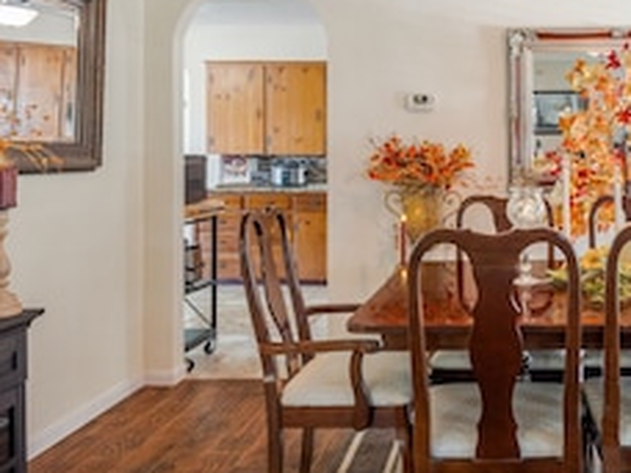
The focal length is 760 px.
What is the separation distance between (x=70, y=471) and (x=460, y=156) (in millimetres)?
2172

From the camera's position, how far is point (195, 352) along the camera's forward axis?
5029 millimetres

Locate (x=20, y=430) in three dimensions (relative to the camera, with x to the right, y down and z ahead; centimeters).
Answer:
(-84, 57, 270)

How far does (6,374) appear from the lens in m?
2.62

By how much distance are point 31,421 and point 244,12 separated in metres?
4.07

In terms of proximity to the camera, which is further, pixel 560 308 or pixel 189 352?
pixel 189 352

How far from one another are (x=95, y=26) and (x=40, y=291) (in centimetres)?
122

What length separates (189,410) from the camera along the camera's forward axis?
4.02 m

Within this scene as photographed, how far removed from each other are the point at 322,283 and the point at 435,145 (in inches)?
124

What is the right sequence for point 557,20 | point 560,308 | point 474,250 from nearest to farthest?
point 474,250 < point 560,308 < point 557,20

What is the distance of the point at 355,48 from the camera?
13.4 ft

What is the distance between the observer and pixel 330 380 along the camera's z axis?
2.58 metres

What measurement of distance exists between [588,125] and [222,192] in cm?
537

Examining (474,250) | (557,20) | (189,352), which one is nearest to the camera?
(474,250)

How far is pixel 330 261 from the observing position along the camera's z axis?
13.9ft

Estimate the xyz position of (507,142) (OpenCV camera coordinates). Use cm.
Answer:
(104, -51, 392)

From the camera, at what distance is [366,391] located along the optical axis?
2.50 m

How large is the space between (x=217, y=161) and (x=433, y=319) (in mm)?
5736

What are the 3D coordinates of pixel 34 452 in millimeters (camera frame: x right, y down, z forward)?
(-1069, 850, 3605)

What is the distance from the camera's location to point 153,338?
4443 millimetres

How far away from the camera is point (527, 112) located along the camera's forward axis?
3.86m

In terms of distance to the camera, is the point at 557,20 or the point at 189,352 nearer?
the point at 557,20
